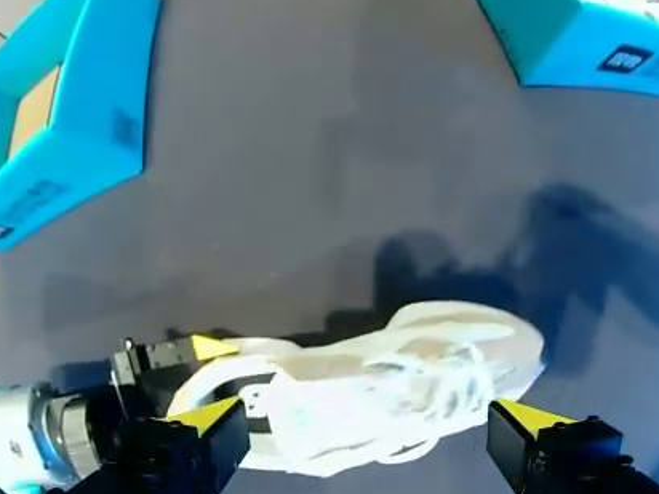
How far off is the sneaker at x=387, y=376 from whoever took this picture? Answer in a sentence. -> I'd say 185 mm.
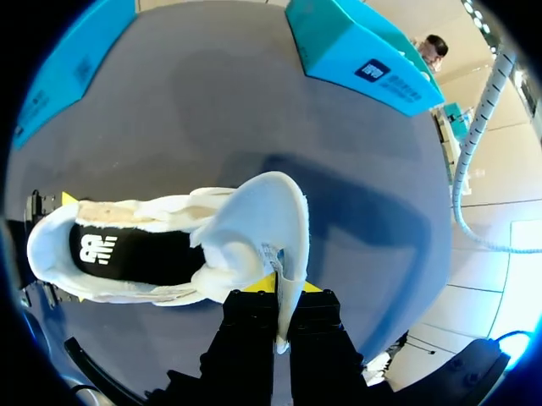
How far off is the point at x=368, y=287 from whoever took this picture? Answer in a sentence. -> I'd say 272 mm.
